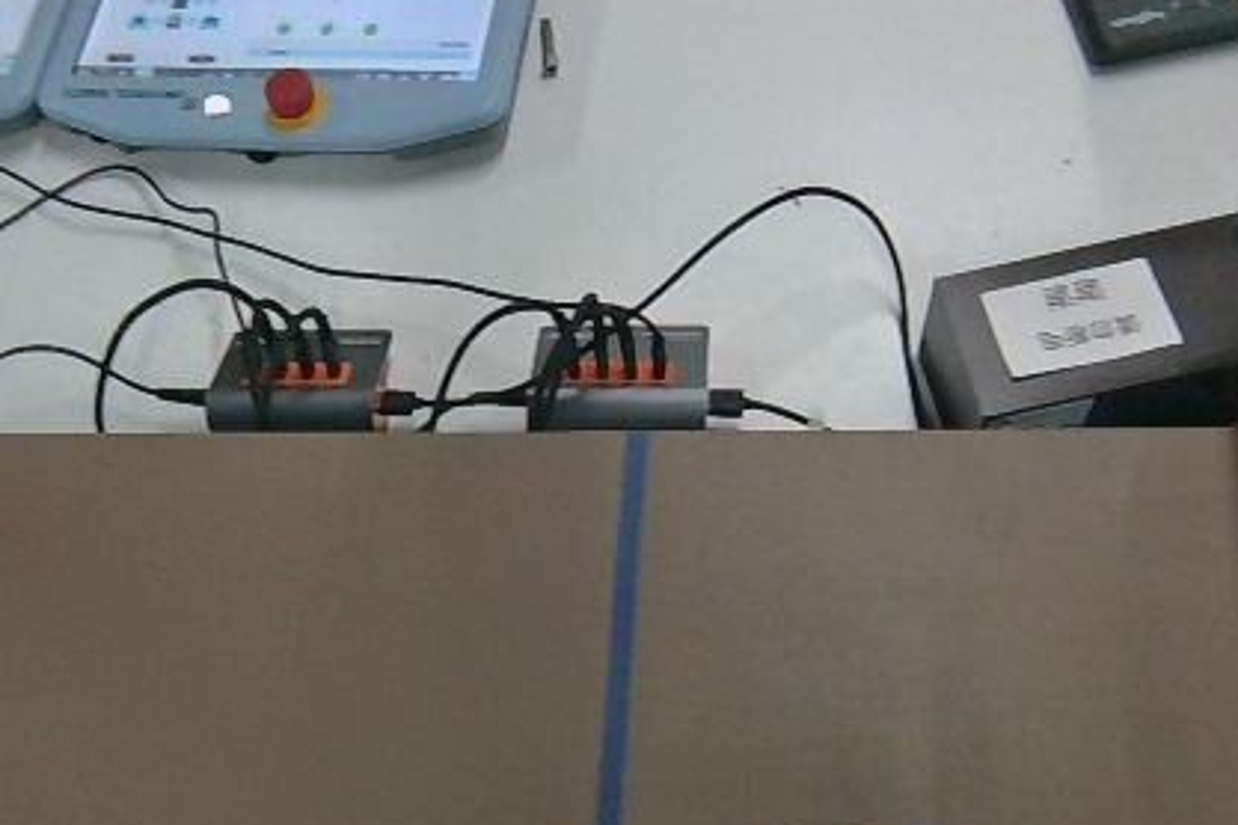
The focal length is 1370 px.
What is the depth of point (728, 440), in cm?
60.7
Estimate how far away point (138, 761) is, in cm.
57.8
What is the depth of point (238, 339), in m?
0.743
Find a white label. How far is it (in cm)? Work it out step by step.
Pixel: (1102, 313)
Opposite edges: (996, 338), (1164, 299)
Size in the image = sqrt((1164 - 996)^2 + (338 - 299)^2) = 172 px
True size: about 8.1 cm
Distance from the camera = focal length * true size / size in the image = 1370 * 8.1 / 172 = 64.5 cm
